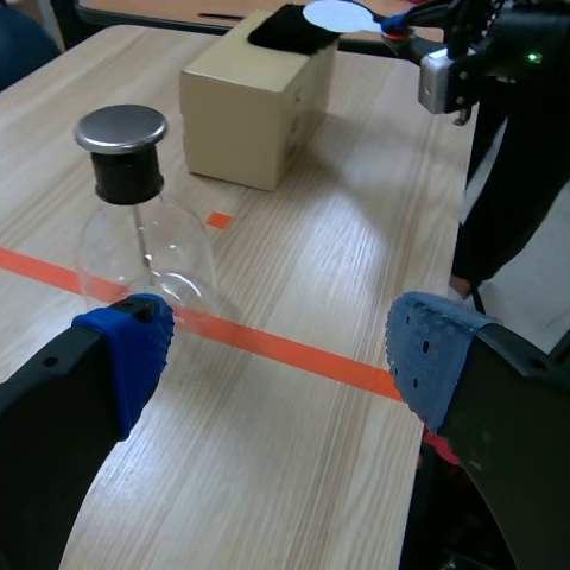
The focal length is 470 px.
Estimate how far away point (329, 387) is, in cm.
31.5
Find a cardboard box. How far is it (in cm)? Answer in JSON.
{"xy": [257, 101], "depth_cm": 39.4}
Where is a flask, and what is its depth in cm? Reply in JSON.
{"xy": [144, 244], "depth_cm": 28.9}
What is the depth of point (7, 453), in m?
0.076
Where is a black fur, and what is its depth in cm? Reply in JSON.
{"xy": [292, 26], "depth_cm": 43.7}
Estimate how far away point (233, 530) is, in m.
0.256
